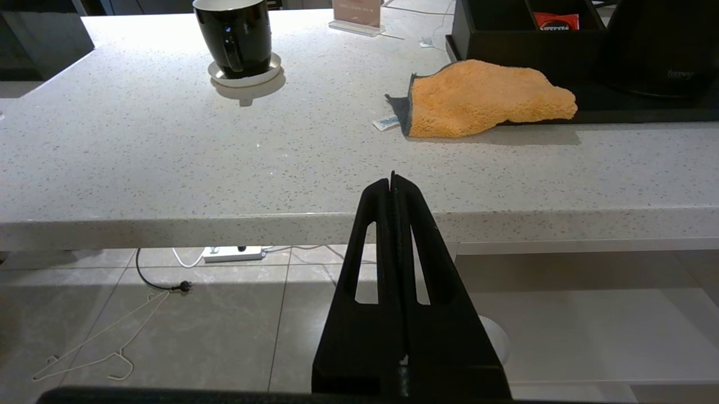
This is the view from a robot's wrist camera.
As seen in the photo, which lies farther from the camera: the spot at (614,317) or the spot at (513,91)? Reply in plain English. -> That's the spot at (614,317).
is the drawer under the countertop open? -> yes, it's open
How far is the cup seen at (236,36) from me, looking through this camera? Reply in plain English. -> Somewhere near 44.5 cm.
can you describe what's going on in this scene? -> a black gripper is pointed at a speckled white countertop with a dark mug on a white coaster, an orange cloth and a black tray holding a red packet. below the counter there's an open white drawer on the right, and a power strip, a black plug and wire hangers on the grey tiled floor.
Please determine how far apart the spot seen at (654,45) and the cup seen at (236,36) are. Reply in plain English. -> They're about 49.1 cm apart.
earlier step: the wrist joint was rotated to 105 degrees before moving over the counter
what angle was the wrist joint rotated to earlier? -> it was rotated to 105 degrees.
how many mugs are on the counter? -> there's one mug on the counter.
